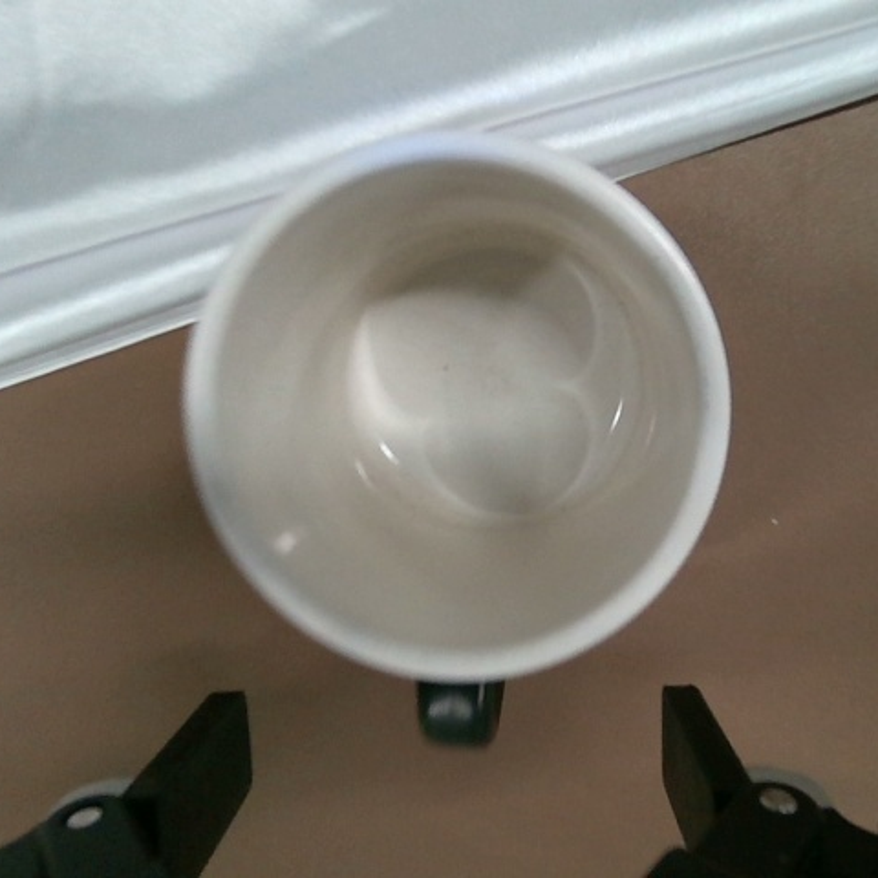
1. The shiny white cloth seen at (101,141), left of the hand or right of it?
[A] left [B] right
A
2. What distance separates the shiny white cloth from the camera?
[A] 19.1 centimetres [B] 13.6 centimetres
A
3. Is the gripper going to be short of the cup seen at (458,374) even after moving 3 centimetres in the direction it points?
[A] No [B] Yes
B
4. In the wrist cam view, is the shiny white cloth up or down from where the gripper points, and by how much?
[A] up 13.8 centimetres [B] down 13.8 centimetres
A
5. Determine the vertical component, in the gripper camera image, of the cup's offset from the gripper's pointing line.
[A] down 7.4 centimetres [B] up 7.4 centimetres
B
